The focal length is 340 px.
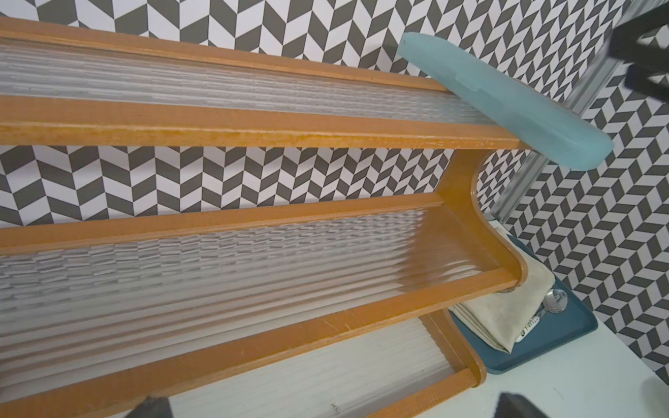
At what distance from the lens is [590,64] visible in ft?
2.092

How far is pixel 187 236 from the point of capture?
27.6 centimetres

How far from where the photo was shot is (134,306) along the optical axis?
0.223 meters

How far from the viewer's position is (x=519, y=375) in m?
0.487

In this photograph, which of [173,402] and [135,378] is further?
[173,402]

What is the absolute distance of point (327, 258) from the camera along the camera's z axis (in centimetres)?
31.1

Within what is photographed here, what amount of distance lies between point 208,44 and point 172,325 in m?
0.235

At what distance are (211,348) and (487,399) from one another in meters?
0.377

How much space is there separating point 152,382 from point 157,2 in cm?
27.0

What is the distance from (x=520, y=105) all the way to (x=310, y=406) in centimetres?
32.8

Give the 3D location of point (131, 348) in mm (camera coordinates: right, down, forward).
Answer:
(-126, 81, 202)

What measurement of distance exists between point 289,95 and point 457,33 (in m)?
0.336

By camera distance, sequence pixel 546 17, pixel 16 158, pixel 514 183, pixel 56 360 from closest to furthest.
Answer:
pixel 56 360 < pixel 16 158 < pixel 546 17 < pixel 514 183

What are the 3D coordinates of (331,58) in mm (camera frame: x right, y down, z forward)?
(-4, -159, 383)

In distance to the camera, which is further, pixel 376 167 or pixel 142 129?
pixel 376 167

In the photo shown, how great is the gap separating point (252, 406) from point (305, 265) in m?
0.152

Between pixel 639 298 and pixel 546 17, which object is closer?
pixel 546 17

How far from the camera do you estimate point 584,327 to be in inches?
23.23

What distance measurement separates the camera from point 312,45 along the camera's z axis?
14.27 inches

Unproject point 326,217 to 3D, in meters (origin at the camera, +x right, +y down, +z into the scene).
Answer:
(-0.008, 0.009, 0.348)

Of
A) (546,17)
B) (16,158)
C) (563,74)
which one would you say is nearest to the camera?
(16,158)

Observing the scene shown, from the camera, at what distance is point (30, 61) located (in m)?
0.148

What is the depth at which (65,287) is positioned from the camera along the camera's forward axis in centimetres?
21.6
